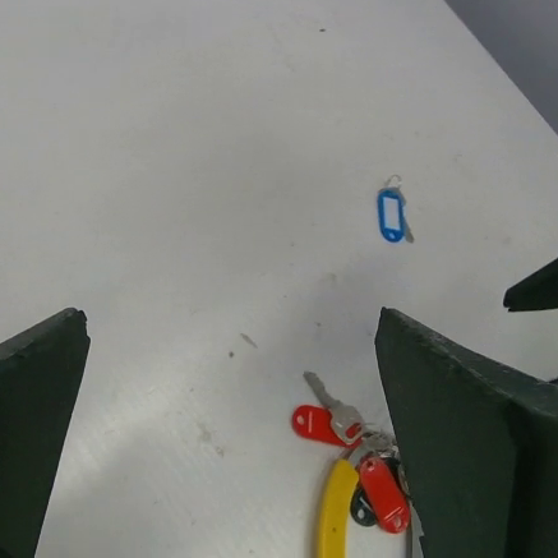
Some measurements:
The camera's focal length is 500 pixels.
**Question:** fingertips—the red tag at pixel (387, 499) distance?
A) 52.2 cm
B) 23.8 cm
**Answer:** B

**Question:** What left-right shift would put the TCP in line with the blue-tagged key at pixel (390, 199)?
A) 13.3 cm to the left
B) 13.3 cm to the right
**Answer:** B

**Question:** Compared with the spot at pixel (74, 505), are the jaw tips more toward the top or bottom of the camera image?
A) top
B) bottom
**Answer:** A

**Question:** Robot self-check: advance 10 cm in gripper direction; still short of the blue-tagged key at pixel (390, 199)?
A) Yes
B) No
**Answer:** A

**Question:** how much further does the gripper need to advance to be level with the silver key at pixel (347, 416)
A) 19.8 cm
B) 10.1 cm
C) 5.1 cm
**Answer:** C

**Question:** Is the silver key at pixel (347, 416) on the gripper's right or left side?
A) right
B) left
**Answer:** A

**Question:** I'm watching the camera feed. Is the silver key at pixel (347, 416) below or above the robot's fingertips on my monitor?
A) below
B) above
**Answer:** A

